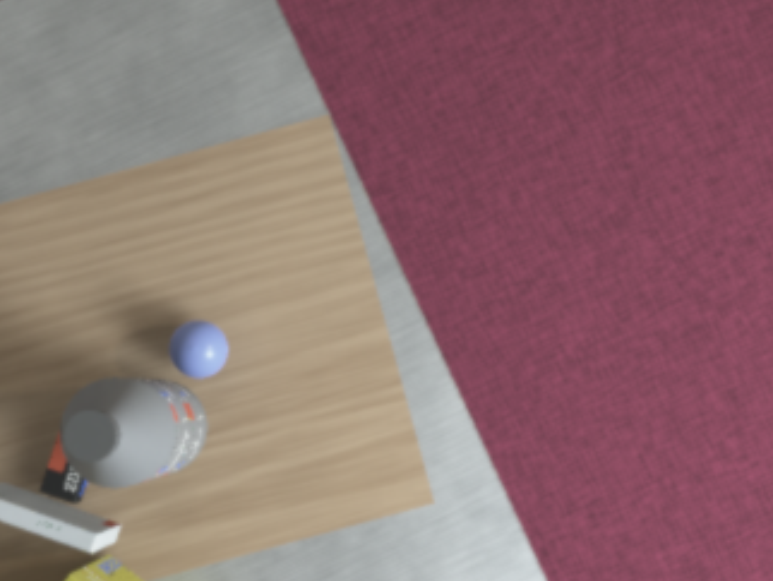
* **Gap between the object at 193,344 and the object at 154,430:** 1 cm
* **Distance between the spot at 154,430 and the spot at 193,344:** 13 cm
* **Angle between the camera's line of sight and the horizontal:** 85°
